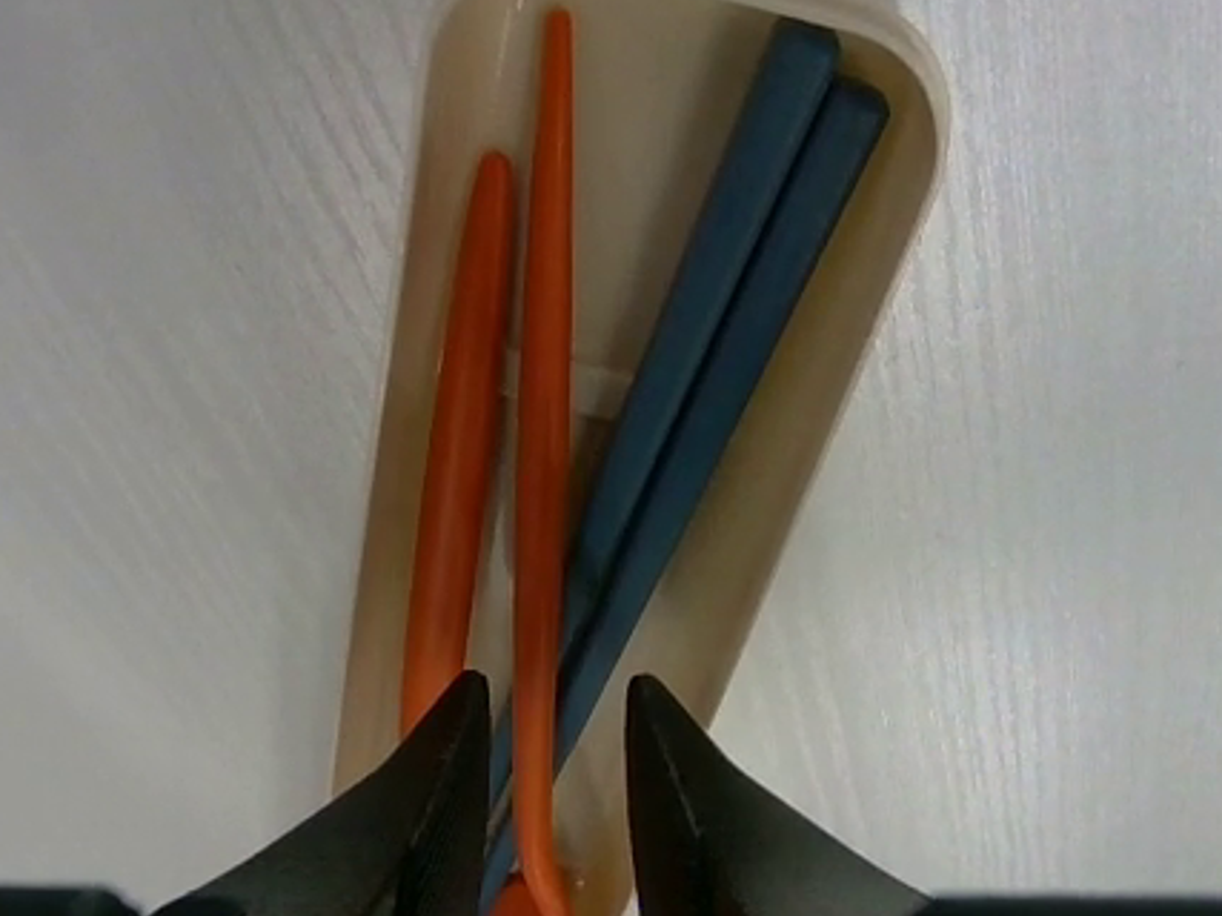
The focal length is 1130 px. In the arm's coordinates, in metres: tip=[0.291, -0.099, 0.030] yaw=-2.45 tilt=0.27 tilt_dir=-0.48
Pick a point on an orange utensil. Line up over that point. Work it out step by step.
Orange utensil: pixel (465, 430)
Going straight down, the gripper lands at: (553, 706)
Gap right in the picture ≈ -0.011 m
Gap up in the picture ≈ 0.037 m
Picture right, in the arm's axes = (cos(yaw), sin(yaw)) = (cos(-2.45), sin(-2.45)) = (-0.770, -0.638)
Picture up, in the arm's axes = (-sin(yaw), cos(yaw)) = (0.638, -0.770)
Move = gap right · picture right + gap up · picture up = -0.011 · (-0.770, -0.638) + 0.037 · (0.638, -0.770) = (0.032, -0.021) m
Target = tip + move = (0.291, -0.099) + (0.032, -0.021) = (0.323, -0.120) m
Length of the move = √(0.032² + (-0.021)²) = 0.038 m
Already lined up (within 0.02 m)? 0.038 ≥ 0.02, so no
